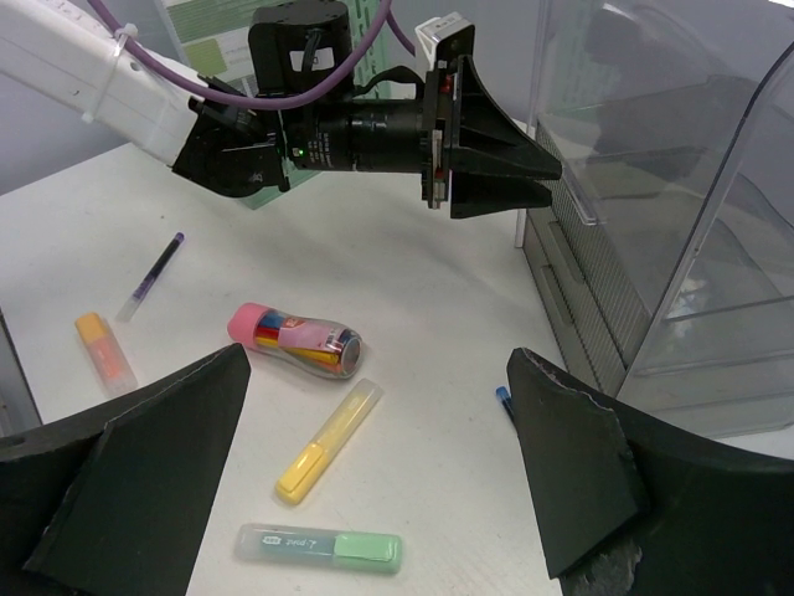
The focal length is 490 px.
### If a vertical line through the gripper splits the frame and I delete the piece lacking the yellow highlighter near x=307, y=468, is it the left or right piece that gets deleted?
right

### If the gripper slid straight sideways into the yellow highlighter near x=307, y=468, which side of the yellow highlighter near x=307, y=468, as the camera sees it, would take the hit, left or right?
right

